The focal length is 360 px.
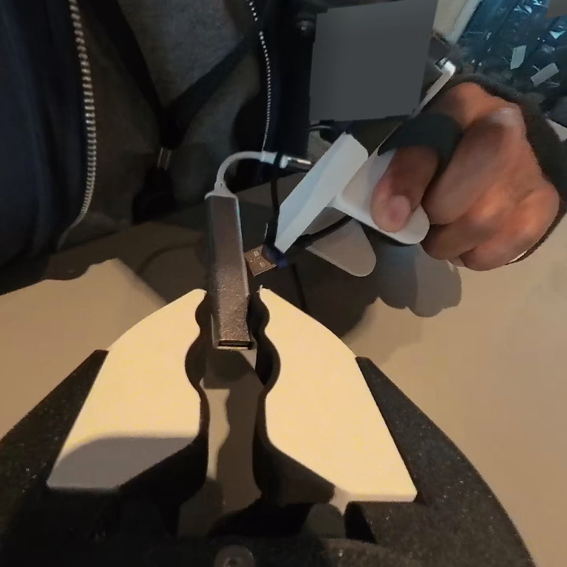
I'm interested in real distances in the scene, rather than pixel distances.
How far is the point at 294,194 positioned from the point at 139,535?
0.145 meters

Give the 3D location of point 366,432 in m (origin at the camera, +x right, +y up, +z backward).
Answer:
(0.016, -0.032, -0.076)

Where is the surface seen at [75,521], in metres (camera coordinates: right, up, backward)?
(-0.034, -0.038, -0.050)

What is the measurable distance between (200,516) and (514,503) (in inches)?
6.27

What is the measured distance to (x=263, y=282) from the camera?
0.245 meters

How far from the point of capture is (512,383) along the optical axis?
0.821 ft

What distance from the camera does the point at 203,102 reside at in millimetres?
232

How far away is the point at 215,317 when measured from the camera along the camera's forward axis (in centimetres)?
13.5

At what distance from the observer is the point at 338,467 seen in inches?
2.66

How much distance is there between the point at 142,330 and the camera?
0.097 m

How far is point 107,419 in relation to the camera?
0.068 m

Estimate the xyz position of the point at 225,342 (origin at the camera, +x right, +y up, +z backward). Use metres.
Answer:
(-0.023, -0.023, -0.131)

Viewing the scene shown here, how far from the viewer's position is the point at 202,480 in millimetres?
74

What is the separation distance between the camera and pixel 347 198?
168mm
